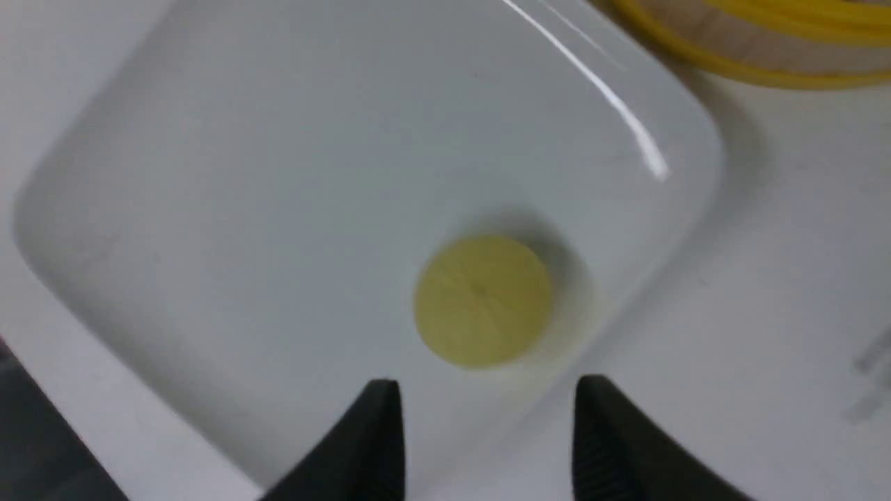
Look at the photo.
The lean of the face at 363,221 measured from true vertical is 88 deg.
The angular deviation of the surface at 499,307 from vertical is 63 deg.
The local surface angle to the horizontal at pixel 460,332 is 17 deg.
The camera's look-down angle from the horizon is 82 deg.
